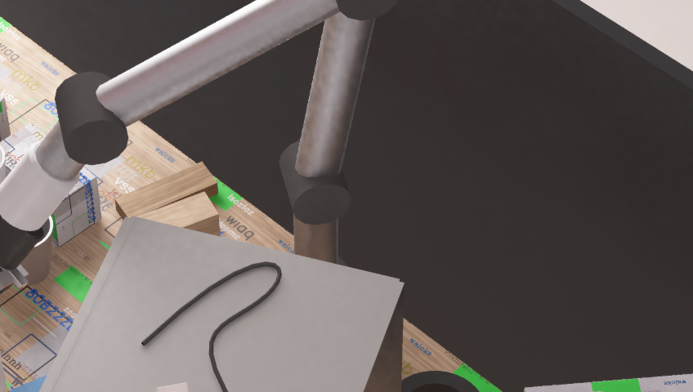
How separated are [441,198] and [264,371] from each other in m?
0.606

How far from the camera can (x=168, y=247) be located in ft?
7.451

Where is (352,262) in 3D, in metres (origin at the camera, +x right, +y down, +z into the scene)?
(0.008, 0.086, 2.969)

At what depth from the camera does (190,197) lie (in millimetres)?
2694

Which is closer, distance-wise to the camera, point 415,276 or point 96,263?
point 96,263

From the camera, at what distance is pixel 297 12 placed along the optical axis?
2278mm

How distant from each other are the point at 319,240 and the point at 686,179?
426 mm

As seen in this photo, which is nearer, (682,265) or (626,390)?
(626,390)

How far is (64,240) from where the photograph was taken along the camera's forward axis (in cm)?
270.0

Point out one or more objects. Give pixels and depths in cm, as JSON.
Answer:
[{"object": "block", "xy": [167, 191], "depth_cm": 273.1}]

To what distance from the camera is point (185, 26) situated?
2938 mm

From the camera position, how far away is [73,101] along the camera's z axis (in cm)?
232.6

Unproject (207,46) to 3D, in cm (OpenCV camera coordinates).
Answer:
(-13.9, -14.9, 229.7)

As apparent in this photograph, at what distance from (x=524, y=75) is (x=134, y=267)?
49.0cm

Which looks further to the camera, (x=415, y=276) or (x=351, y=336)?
(x=415, y=276)

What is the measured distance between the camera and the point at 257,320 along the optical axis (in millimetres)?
2210

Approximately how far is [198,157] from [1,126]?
39.9 cm

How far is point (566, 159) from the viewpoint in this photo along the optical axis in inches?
98.07
